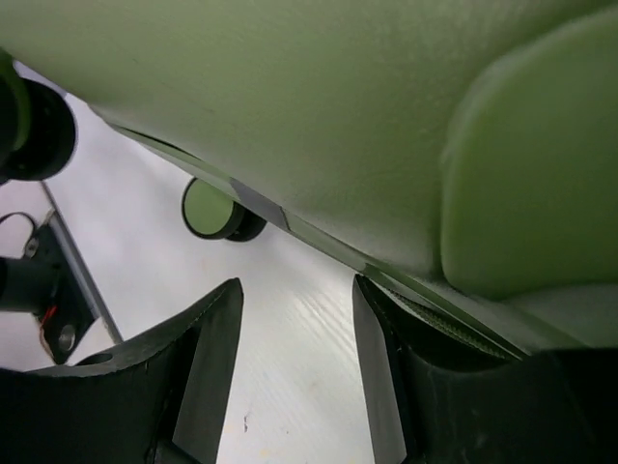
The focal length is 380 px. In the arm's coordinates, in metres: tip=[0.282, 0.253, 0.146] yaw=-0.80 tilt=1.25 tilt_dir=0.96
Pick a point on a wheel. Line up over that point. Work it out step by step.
Wheel: pixel (45, 152)
Spot straight below the gripper: (397, 317)
Error right in the image ≈ -0.152 m
Error up in the image ≈ 0.088 m
Image right, in the arm's axes = (cos(yaw), sin(yaw)) = (cos(-0.80), sin(-0.80)) = (0.697, -0.717)
Image up, in the arm's axes = (-sin(yaw), cos(yaw)) = (0.717, 0.697)
Move = error right · image right + error up · image up = -0.152 · (0.697, -0.717) + 0.088 · (0.717, 0.697) = (-0.043, 0.170) m
Target = tip + move = (0.282, 0.253) + (-0.043, 0.170) = (0.239, 0.423) m
Length of the move = √((-0.043)² + 0.170²) = 0.175 m
Lined up before moving (within 0.02 m)? 0.175 ≥ 0.02, so no
